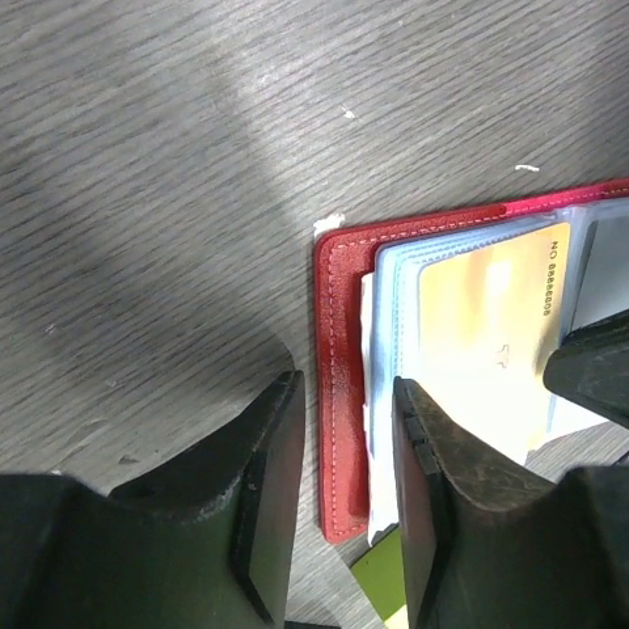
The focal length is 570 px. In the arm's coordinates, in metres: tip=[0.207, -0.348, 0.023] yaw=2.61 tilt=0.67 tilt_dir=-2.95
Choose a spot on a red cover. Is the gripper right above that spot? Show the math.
Red cover: at (345, 248)
Spot straight below the gripper: (333, 376)
Offset right in the picture ≈ 0.003 m
Offset up in the picture ≈ 0.037 m
Picture right, in the arm's axes = (cos(yaw), sin(yaw)) = (cos(2.61), sin(2.61)) = (-0.862, 0.507)
Picture up, in the arm's axes = (-sin(yaw), cos(yaw)) = (-0.507, -0.862)
Move = offset right × picture right + offset up × picture up = 0.003 × (-0.862, 0.507) + 0.037 × (-0.507, -0.862) = (-0.021, -0.030) m
Goal = tip + move = (0.207, -0.348) + (-0.021, -0.030) = (0.186, -0.378) m
Distance to move = √((-0.021)² + (-0.030)²) = 0.037 m
Lined up (within 0.02 m)? 0.037 ≥ 0.02, so no
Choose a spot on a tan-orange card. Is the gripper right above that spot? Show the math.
Tan-orange card: at (492, 291)
Spot straight below the gripper: (333, 376)
Offset right in the picture ≈ 0.047 m
Offset up in the picture ≈ 0.018 m
Picture right, in the arm's axes = (cos(yaw), sin(yaw)) = (cos(2.61), sin(2.61)) = (-0.862, 0.507)
Picture up, in the arm's axes = (-sin(yaw), cos(yaw)) = (-0.507, -0.862)
Move = offset right × picture right + offset up × picture up = 0.047 × (-0.862, 0.507) + 0.018 × (-0.507, -0.862) = (-0.050, 0.008) m
Goal = tip + move = (0.207, -0.348) + (-0.050, 0.008) = (0.157, -0.340) m
Distance to move = √((-0.050)² + 0.008²) = 0.051 m
Lined up (within 0.02 m)? 0.051 ≥ 0.02, so no
